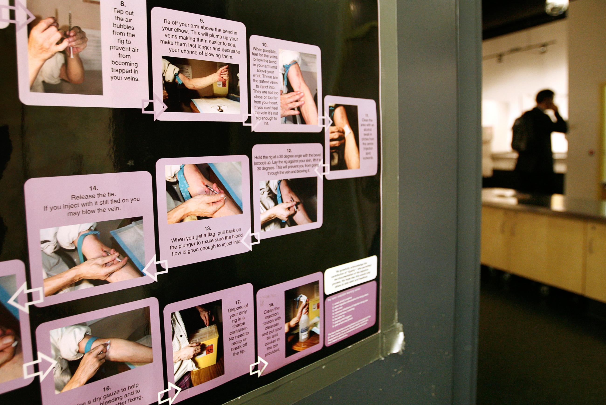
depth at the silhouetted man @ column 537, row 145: 427.0 cm
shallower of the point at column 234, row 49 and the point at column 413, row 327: the point at column 234, row 49
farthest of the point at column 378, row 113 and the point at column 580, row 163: the point at column 580, row 163
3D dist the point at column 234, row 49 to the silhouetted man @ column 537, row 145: 415.6 cm
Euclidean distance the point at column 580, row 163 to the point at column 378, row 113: 508.1 cm
